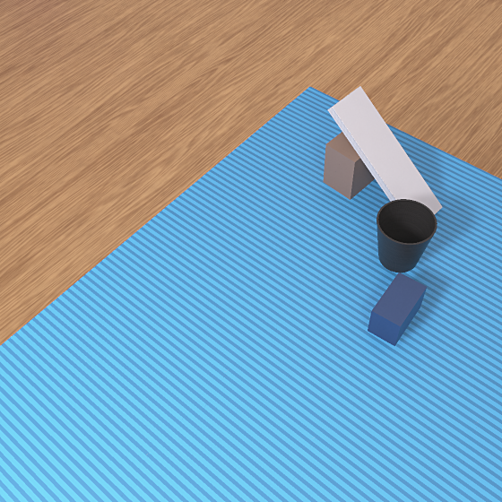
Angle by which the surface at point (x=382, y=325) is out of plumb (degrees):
0
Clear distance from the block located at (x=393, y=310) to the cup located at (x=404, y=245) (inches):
1.3
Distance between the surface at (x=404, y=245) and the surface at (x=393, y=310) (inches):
4.0
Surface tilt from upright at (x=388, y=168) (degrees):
53
